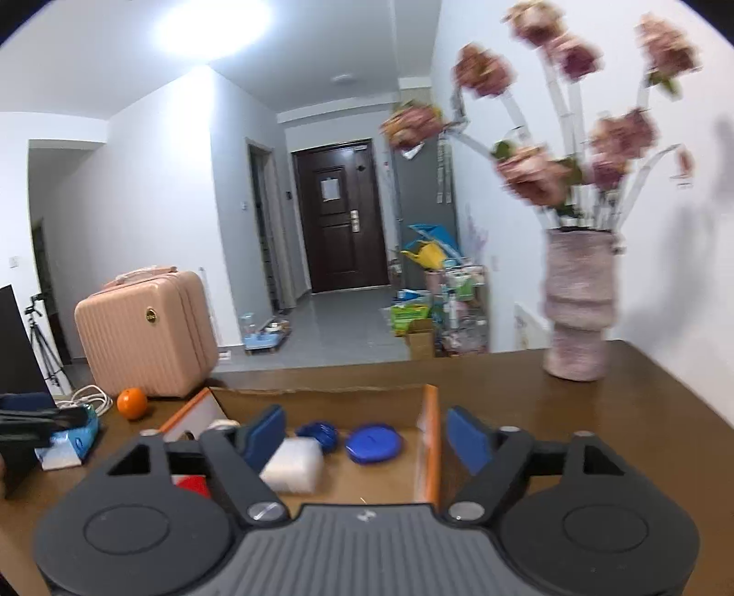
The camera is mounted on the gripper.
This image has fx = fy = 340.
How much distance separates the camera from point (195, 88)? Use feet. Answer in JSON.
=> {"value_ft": 7}
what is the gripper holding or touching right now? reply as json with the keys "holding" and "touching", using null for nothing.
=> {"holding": null, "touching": null}
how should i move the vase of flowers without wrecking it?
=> grip the vase firmly around its body, keep it upright and move slowly so the tall flowers don't tip it over.
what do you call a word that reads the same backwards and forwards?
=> a palindrome
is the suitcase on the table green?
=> no, it's a peachy pink
